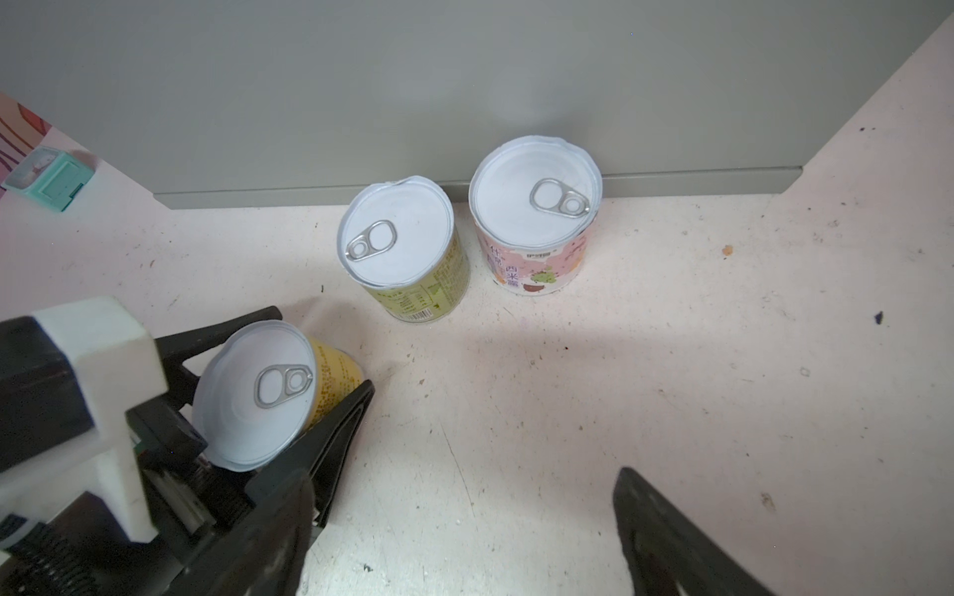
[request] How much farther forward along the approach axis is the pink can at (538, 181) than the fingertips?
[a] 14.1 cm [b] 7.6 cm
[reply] [a]
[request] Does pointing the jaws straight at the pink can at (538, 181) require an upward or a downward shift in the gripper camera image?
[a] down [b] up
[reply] [b]
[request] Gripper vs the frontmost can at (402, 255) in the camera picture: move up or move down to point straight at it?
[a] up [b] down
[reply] [a]
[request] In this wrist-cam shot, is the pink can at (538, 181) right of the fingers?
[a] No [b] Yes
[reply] [b]
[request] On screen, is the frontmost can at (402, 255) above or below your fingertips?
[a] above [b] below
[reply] [a]
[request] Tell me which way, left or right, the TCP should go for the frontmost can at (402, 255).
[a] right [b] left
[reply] [b]
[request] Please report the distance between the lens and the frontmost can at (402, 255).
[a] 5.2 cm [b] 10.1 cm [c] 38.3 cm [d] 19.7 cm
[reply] [d]
